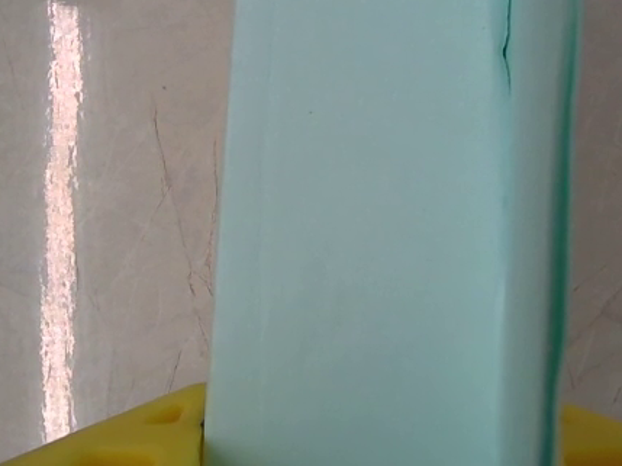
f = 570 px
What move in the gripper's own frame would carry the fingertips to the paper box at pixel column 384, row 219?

0.3 centimeters right, 4.1 centimeters up, 0.7 centimeters back

